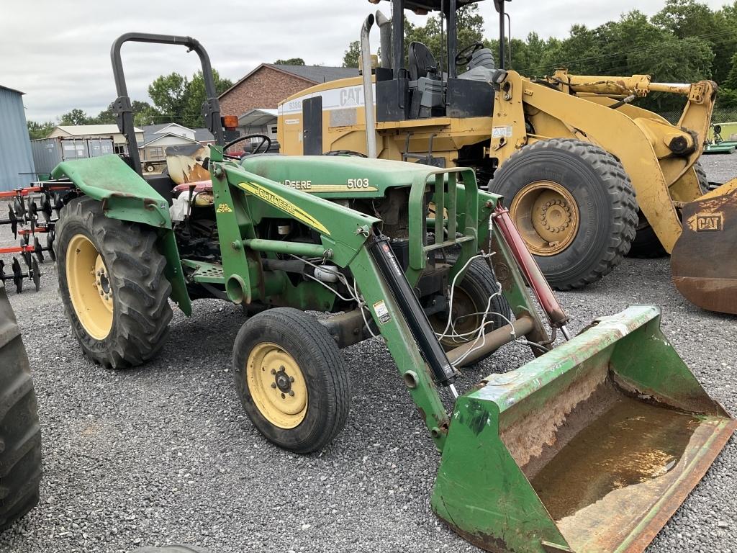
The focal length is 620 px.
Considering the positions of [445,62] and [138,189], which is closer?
[138,189]

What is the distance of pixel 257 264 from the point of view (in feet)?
12.2

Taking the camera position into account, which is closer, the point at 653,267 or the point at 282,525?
the point at 282,525

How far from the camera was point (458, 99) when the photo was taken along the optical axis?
23.1 ft

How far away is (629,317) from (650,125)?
4070 mm

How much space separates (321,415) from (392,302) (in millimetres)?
638

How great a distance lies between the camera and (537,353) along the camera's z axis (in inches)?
143

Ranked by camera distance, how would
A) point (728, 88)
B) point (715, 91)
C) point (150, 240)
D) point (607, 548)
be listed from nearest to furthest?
point (607, 548)
point (150, 240)
point (715, 91)
point (728, 88)

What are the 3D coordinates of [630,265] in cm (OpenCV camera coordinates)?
(295, -13, 701)

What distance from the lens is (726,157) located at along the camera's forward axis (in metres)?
20.2

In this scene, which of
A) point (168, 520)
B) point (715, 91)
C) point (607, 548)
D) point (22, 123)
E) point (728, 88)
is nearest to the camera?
point (607, 548)

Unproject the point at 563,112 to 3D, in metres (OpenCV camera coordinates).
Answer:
(2.05, -1.73, 6.58)

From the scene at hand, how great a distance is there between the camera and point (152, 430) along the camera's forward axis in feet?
11.5

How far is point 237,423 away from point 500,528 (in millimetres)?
1726

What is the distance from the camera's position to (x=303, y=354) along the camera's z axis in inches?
118

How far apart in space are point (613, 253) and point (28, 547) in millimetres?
4938

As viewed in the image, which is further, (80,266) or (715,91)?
(715,91)

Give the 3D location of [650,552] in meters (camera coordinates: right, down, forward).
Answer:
(1.06, 1.04, 2.35)

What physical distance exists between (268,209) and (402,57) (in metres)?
4.09

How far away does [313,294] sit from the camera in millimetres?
3742

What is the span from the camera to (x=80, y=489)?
9.57 feet

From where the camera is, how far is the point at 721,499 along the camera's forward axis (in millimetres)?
2654

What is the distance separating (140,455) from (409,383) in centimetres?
150
